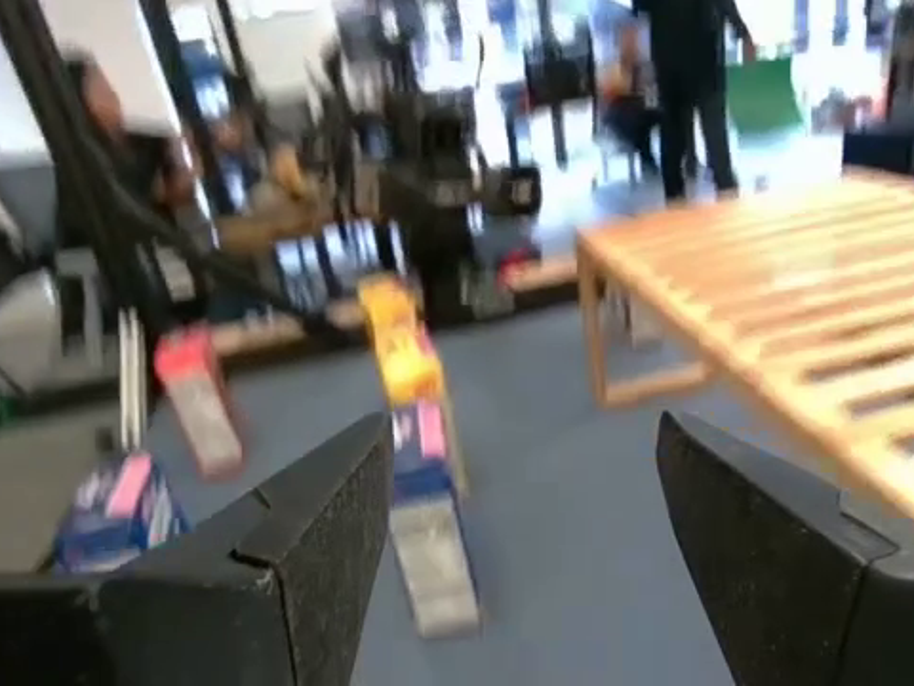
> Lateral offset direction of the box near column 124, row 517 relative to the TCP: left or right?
Left.
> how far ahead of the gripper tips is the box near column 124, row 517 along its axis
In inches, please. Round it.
7 inches.
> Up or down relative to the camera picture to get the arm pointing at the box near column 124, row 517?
Down.
